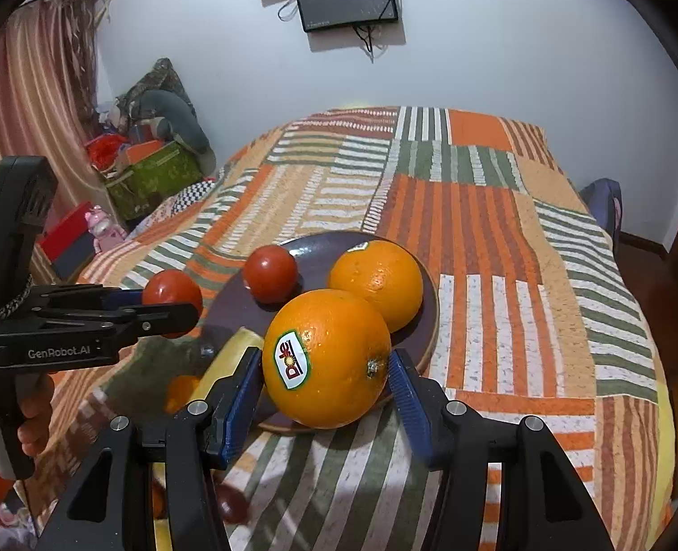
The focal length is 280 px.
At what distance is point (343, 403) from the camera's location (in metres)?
0.098

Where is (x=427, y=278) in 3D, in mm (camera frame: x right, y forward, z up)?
(68, 207, -2)

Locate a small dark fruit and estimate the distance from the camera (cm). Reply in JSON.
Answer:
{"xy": [231, 505], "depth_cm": 10.5}

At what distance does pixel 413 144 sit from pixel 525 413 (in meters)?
0.423

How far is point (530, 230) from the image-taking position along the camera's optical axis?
270 mm

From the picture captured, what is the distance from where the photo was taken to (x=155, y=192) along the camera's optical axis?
94.4cm

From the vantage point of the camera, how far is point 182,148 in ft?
4.173

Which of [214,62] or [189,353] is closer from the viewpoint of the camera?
[189,353]

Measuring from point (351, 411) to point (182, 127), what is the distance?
162.1cm

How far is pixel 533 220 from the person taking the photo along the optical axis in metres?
0.280

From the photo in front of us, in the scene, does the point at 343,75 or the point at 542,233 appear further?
the point at 343,75

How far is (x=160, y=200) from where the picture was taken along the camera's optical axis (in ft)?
3.147

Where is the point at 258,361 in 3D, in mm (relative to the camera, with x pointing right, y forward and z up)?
(-32, 104, -34)

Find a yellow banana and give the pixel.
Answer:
(162, 541)

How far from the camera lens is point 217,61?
0.994 metres

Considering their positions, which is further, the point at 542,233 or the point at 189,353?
the point at 542,233

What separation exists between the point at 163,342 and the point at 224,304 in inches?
3.03

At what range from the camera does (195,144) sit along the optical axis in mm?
1272

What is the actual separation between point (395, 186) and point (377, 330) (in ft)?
0.920
